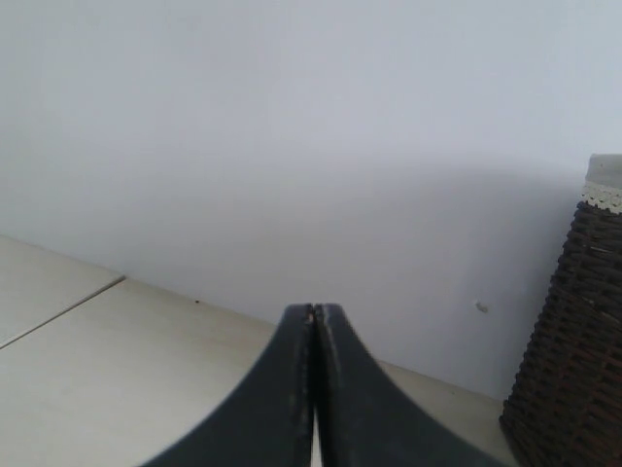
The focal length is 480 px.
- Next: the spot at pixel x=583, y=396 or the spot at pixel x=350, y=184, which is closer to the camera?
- the spot at pixel x=583, y=396
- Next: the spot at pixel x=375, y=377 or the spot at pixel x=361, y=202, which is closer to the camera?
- the spot at pixel x=375, y=377
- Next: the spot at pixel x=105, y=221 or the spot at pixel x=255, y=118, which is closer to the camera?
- the spot at pixel x=255, y=118
